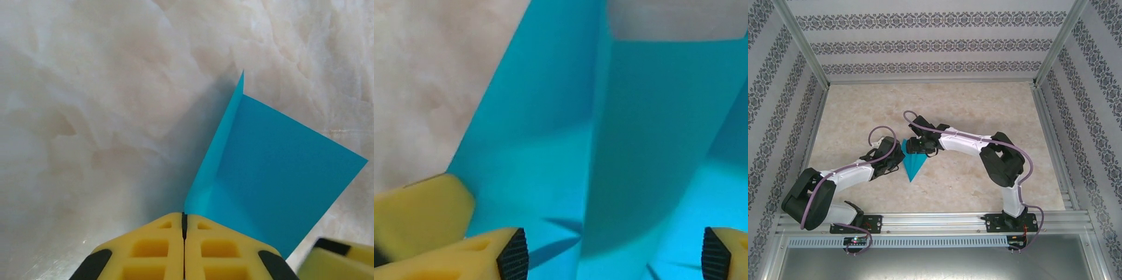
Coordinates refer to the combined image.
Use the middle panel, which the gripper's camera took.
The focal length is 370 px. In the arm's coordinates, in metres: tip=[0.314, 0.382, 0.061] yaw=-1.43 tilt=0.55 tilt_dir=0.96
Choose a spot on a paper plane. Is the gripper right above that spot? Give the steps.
Paper plane: pixel (669, 113)
Going straight down, the gripper lands at: (660, 197)
Offset right in the picture ≈ 0.003 m
Offset up in the picture ≈ 0.030 m
Picture right, in the arm's axes = (cos(yaw), sin(yaw)) = (cos(-1.43), sin(-1.43)) = (0.140, -0.990)
Picture up, in the arm's axes = (-sin(yaw), cos(yaw)) = (0.990, 0.140)
Move = offset right × picture right + offset up × picture up = 0.003 × (0.140, -0.990) + 0.030 × (0.990, 0.140) = (0.030, 0.001) m
New position = tip + move = (0.314, 0.382) + (0.030, 0.001) = (0.344, 0.383) m
Distance to move = √(0.030² + 0.001²) = 0.030 m
Lined up (within 0.02 m)? 0.030 ≥ 0.02, so no
